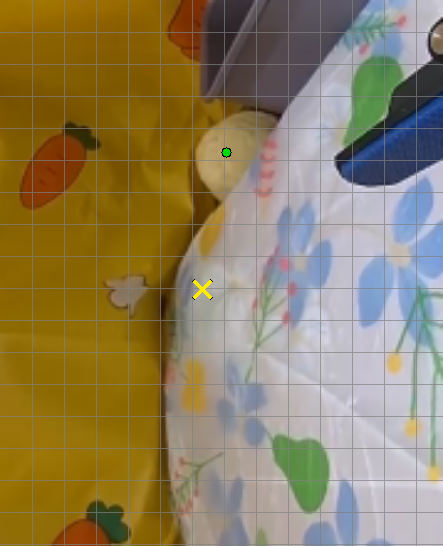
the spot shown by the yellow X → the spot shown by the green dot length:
0.191 m
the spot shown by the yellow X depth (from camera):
0.539 m
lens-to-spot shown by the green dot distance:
0.605 m
